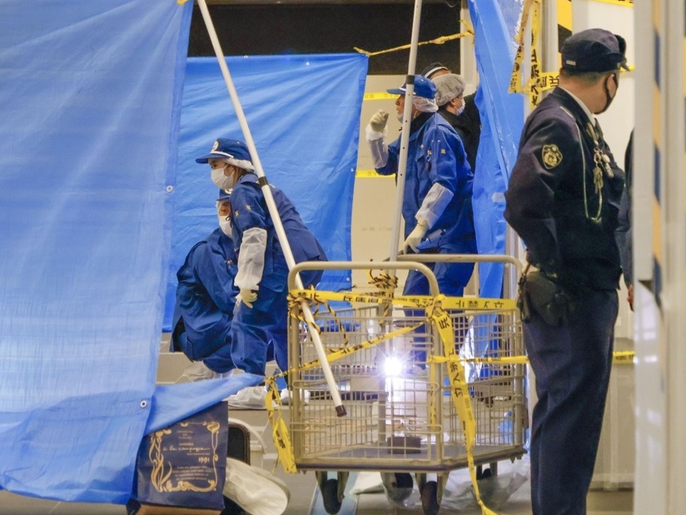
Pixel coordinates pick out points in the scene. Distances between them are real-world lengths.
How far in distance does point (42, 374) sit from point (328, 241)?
8138 millimetres

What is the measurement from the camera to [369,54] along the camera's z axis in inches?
724

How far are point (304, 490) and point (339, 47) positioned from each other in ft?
66.8

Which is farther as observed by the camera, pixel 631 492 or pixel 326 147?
pixel 326 147

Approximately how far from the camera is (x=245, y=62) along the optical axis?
18732 millimetres

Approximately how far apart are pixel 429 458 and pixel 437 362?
16.2 inches

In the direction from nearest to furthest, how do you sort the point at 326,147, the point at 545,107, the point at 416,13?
the point at 545,107 → the point at 416,13 → the point at 326,147

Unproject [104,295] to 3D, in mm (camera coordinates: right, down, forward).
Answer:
(-1090, 173, 10662)

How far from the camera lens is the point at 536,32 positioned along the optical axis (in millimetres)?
9985

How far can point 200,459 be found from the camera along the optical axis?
10076 mm

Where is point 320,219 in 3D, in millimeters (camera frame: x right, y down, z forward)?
(-176, -302, 18609)

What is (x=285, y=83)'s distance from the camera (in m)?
18.7

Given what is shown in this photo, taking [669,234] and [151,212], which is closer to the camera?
[669,234]

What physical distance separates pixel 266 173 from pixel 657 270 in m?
14.0

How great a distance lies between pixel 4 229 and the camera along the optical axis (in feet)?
35.3

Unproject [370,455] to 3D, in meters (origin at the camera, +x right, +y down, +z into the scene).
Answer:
(0.12, 0.84, 9.89)

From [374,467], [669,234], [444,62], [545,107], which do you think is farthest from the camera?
[444,62]

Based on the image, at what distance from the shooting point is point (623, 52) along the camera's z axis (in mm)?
8118

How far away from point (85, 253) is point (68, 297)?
0.71 feet

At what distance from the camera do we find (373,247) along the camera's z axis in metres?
29.2

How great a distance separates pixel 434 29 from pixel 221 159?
16549 mm

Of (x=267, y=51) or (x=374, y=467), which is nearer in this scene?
(x=374, y=467)

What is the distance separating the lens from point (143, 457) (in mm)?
10109
